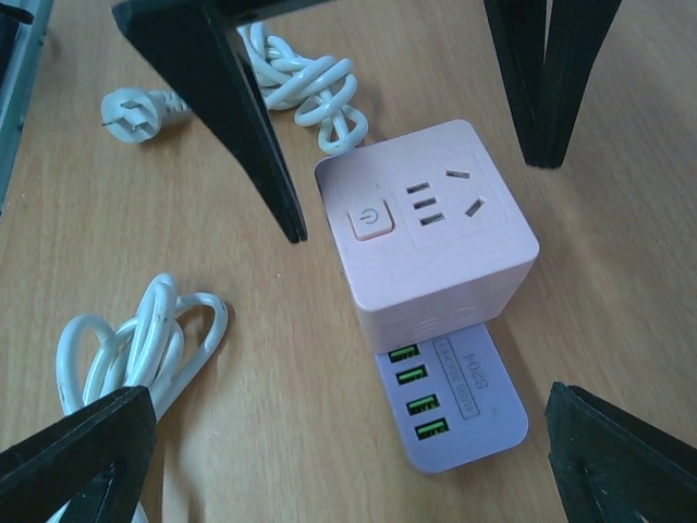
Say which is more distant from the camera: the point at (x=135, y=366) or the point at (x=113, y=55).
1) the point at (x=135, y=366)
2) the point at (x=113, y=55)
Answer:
2
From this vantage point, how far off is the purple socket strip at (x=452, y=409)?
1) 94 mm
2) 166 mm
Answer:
2
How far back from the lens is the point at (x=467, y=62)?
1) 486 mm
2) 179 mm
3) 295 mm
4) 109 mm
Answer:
3
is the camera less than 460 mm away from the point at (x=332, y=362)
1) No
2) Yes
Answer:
2
